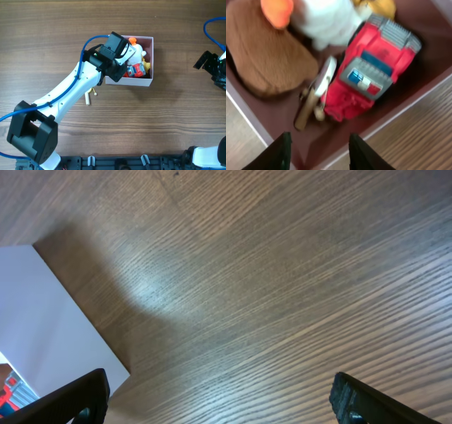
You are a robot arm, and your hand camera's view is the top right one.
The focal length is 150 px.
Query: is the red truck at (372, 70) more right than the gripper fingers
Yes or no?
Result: yes
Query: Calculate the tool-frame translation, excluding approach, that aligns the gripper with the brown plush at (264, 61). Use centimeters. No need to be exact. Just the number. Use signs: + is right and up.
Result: [-5, +3]
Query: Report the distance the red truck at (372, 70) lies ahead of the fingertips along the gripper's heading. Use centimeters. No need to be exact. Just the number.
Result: 5
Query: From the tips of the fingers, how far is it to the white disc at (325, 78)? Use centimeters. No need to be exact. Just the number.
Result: 8
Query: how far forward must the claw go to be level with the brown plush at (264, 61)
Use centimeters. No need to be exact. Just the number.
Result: 6
